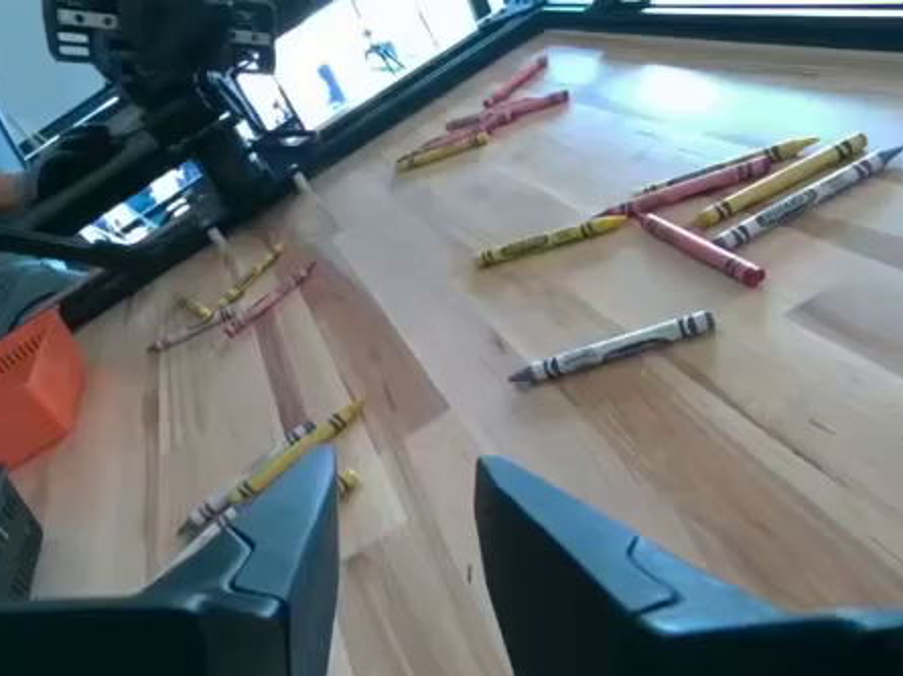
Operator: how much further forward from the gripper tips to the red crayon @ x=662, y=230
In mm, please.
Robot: 250mm
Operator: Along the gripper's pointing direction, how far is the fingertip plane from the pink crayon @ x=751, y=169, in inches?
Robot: 10.4in
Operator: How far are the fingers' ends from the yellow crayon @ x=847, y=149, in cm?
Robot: 33.3cm
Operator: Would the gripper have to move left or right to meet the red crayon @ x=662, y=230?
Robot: right
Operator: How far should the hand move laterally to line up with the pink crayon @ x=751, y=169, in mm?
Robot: 194mm to the right
